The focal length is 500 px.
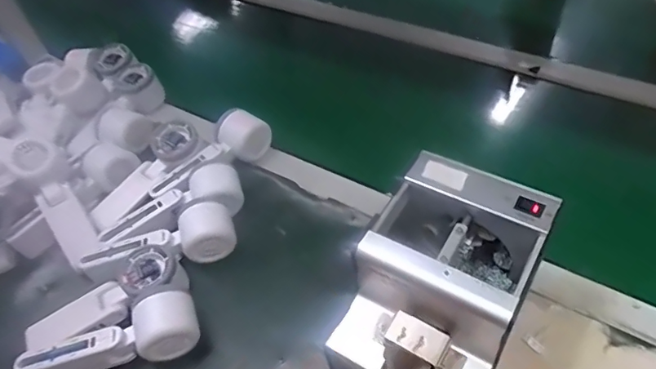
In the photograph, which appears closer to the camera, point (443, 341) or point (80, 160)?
point (443, 341)

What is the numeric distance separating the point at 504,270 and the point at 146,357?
33.9 centimetres

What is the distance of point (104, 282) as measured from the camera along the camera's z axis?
515mm

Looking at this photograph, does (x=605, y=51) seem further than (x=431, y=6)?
No

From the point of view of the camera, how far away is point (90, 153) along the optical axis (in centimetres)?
62.0

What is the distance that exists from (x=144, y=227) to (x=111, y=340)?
13.3cm

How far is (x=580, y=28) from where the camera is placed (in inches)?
35.27

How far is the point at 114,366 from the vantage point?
48.7 cm

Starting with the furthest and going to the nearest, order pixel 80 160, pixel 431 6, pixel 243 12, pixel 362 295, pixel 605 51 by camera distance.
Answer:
pixel 243 12 → pixel 431 6 → pixel 605 51 → pixel 80 160 → pixel 362 295

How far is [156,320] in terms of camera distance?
1.534ft

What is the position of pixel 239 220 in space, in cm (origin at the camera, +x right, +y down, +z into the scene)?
(-10.7, 4.3, 60.1)

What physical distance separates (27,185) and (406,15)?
80.9 centimetres

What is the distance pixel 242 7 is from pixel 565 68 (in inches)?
34.75

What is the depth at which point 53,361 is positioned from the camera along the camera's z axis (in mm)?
461

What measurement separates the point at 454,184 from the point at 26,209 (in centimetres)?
46.5

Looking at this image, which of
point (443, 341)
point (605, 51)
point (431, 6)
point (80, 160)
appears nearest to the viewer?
point (443, 341)

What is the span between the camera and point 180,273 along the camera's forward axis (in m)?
0.518

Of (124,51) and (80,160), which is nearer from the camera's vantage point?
(80,160)

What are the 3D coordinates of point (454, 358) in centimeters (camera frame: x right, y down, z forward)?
(9.8, 13.4, 38.5)

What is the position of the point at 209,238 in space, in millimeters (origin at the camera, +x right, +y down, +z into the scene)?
(-126, 58, 531)

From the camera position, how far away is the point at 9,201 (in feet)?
1.832

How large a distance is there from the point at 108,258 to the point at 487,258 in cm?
38.6

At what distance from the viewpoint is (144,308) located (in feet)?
1.560
